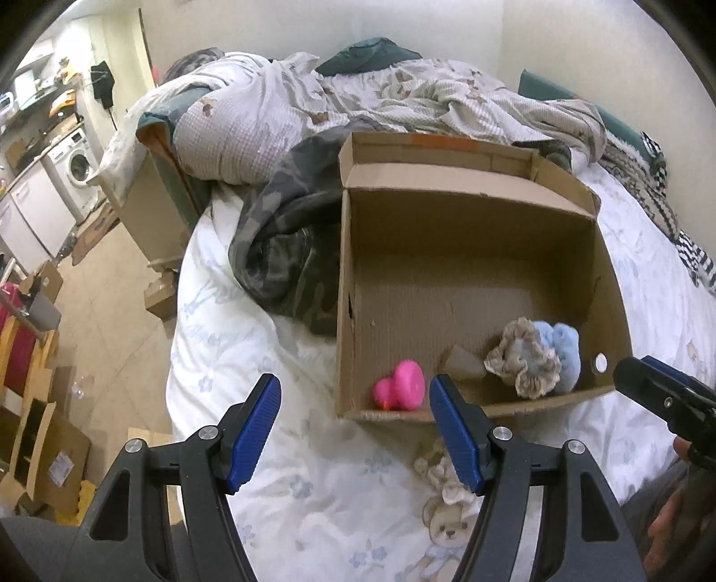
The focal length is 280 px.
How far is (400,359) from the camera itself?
267 mm

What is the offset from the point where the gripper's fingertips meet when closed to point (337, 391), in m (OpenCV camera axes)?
(-0.010, 0.018, 0.033)

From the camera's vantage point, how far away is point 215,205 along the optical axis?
437 mm

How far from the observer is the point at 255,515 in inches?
7.16

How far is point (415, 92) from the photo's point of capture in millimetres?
556

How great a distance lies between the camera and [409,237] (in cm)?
28.0

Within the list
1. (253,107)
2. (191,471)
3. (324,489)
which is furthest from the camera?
(253,107)

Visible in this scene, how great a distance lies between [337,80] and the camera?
964mm

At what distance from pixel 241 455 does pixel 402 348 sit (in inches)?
8.55

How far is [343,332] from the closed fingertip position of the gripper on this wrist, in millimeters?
59

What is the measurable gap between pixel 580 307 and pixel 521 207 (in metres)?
0.148

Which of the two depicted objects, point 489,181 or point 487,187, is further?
point 489,181

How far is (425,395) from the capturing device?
24.7 centimetres

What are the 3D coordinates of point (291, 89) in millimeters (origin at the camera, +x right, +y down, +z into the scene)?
(-153, -517, 502)

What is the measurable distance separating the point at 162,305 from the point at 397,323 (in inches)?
34.66

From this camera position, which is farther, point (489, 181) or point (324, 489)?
point (489, 181)

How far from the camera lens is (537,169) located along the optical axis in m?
0.316

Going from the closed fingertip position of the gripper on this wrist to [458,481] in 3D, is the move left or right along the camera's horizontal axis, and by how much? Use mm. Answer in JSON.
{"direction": "right", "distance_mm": 82}

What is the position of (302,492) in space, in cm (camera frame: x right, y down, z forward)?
(-4.6, 16.5, 19.9)

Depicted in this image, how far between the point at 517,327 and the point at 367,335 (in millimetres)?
149

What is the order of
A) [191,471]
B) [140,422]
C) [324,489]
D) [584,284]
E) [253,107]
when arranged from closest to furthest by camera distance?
[191,471] → [324,489] → [584,284] → [253,107] → [140,422]

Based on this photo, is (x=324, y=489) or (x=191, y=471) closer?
(x=191, y=471)

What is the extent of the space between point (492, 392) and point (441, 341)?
0.076 m

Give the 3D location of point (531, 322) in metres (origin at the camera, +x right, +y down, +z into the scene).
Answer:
(0.161, 0.017, 0.214)

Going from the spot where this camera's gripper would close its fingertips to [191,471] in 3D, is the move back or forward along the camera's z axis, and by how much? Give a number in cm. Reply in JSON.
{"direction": "back", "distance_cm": 7.5}

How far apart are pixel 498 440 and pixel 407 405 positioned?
0.157 metres

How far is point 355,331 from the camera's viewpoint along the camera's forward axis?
0.917 ft
